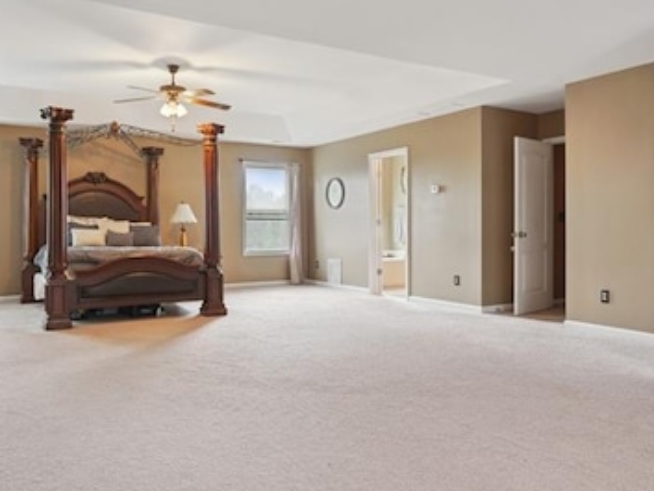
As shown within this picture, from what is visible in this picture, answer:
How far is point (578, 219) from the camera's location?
18.6ft

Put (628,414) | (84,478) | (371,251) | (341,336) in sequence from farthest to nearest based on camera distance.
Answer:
(371,251) → (341,336) → (628,414) → (84,478)

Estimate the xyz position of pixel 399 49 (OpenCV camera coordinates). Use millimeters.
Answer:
(570, -1562, 4571)

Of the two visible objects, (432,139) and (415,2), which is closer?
(415,2)

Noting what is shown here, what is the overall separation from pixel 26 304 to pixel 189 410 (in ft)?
17.2

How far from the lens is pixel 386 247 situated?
10.3m

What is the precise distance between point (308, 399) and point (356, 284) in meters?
5.45

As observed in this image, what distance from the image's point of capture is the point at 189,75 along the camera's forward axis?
608cm

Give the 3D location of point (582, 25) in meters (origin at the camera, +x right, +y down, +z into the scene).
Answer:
(1.77, -1.53, 4.01)

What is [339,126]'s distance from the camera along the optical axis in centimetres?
832

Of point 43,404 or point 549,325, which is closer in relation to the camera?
point 43,404

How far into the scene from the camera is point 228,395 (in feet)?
11.4

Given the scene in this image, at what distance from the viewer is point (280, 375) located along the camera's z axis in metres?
3.95

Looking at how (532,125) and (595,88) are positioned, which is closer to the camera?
(595,88)

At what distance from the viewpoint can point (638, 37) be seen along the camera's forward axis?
14.0 feet

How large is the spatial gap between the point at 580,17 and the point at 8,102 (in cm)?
641

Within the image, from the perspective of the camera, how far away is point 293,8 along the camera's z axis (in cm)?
365

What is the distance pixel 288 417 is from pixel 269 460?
0.56 metres

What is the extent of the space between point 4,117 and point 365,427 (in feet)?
21.0

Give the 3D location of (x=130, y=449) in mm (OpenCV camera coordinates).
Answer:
(-882, 909, 2640)

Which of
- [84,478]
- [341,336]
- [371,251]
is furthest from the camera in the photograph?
[371,251]

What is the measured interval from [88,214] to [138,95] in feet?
6.01

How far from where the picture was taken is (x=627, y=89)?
5.15 m
